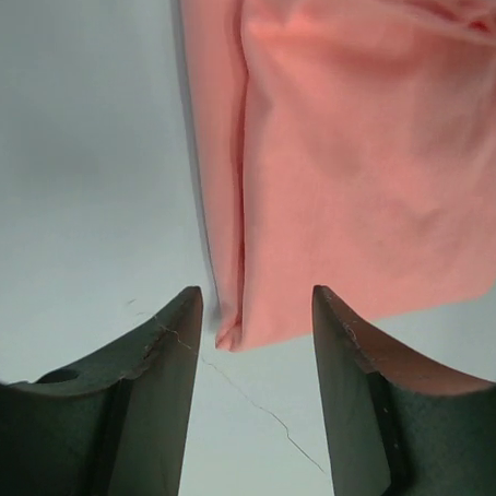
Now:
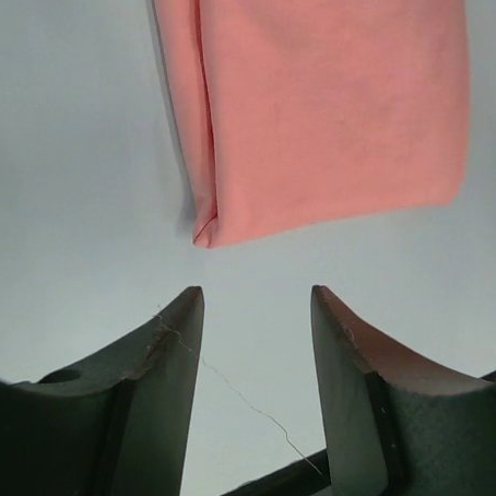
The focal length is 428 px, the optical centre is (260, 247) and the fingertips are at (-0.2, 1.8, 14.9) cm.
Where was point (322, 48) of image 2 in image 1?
[366, 169]
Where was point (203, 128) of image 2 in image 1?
[235, 244]
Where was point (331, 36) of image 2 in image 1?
[375, 161]
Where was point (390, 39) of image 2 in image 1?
[437, 159]
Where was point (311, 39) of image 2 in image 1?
[355, 164]
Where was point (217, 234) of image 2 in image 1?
[241, 339]
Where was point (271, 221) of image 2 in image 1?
[295, 328]
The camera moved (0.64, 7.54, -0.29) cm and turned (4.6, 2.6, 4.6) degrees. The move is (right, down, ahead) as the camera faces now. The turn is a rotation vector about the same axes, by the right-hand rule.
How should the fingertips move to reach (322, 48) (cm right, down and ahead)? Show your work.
Match in image 1: (366, 169)
Lens distortion: small
Corrected for the turn = (366, 169) rotated by (-4.6, -2.6, -4.6) degrees = (339, 197)
Disparity in y = 197 - 48 = 149 px
Pixels from centre = 197 - 247 = -50 px
Depth = (focal length * move down - pixels from centre * move ahead) / disparity = (428 * 7.54 - (-50) * (-0.29)) / 149 = (3227.12 - 14.5) / 149 = 3212.62 / 149 = 21.6 cm
Right of the camera = (x - centre x) * depth / focal length = (322 - 260) * 21.6 / 428 = 3.1 cm
Down from the camera = (y - centre y) * depth / focal length = (48 - 247) * 21.6 / 428 = -10.0 cm
From the fingertips = (right, down, depth) - fingertips = (3.1, -10.0, 21.6) - (-0.2, 1.8, 14.9) = (3.3, -11.8, 6.7) cm
Would closing now pinch that exact spot? no
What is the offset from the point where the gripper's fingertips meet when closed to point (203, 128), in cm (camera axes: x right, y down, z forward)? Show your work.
Match in image 1: (235, 244)
Lens distortion: small
Corrected for the turn = (235, 244) rotated by (-4.6, -2.6, -4.6) degrees = (217, 281)
Disparity in y = 281 - 128 = 153 px
Pixels from centre = 281 - 247 = 34 px
Depth = (focal length * move down - pixels from centre * move ahead) / disparity = (428 * 7.54 - 34 * (-0.29)) / 153 = (3227.12 - (-9.86)) / 153 = 3236.98 / 153 = 21.2 cm
Right of the camera = (x - centre x) * depth / focal length = (203 - 260) * 21.2 / 428 = -2.8 cm
Down from the camera = (y - centre y) * depth / focal length = (128 - 247) * 21.2 / 428 = -5.9 cm
From the fingertips = (right, down, depth) - fingertips = (-2.8, -5.9, 21.2) - (-0.2, 1.8, 14.9) = (-2.6, -7.7, 6.3) cm
Would closing now pinch that exact spot? no
